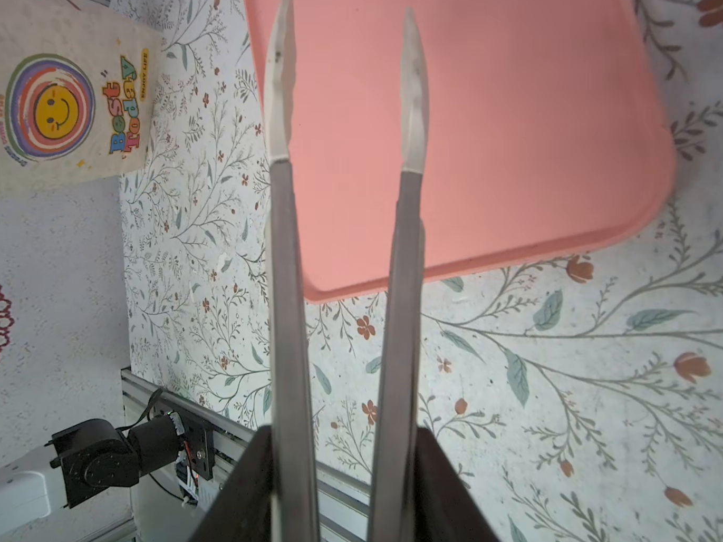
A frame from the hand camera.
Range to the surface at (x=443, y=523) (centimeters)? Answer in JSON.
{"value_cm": 6.9}
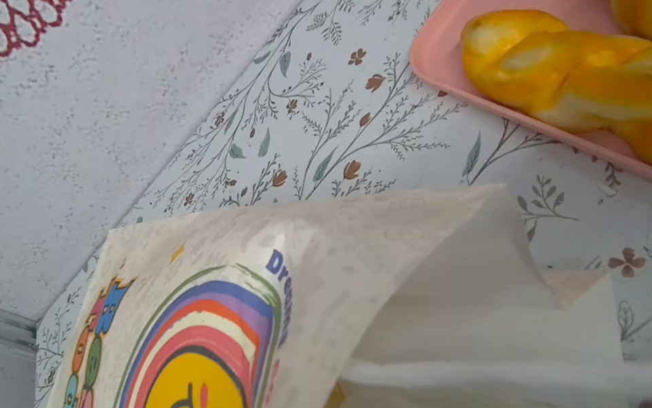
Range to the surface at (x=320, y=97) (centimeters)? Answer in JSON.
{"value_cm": 41.4}
